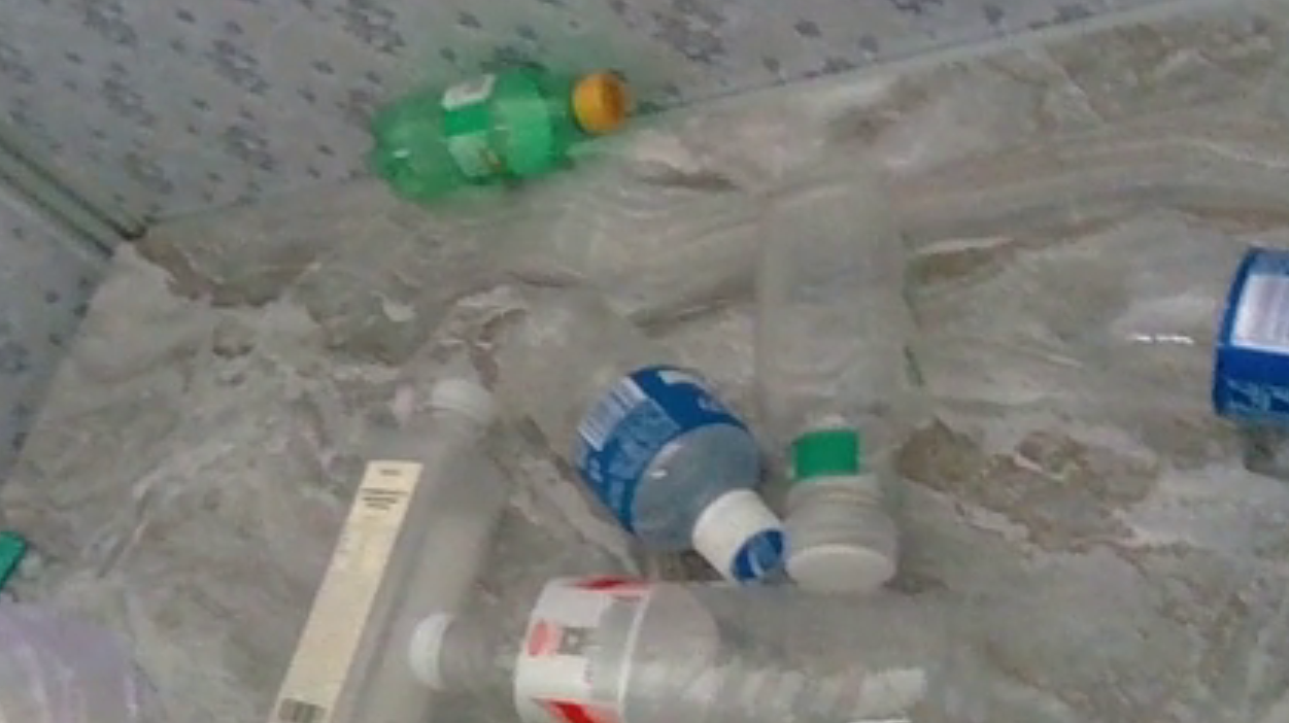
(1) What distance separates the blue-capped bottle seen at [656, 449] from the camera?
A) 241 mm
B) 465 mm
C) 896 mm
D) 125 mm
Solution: B)
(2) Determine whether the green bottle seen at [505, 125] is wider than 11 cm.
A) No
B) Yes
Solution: A)
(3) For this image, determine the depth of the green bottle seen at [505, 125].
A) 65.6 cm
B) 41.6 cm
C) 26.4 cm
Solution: A)
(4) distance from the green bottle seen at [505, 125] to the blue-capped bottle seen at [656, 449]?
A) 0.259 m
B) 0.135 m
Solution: A)
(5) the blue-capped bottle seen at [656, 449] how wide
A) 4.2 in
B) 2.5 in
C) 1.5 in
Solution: B)
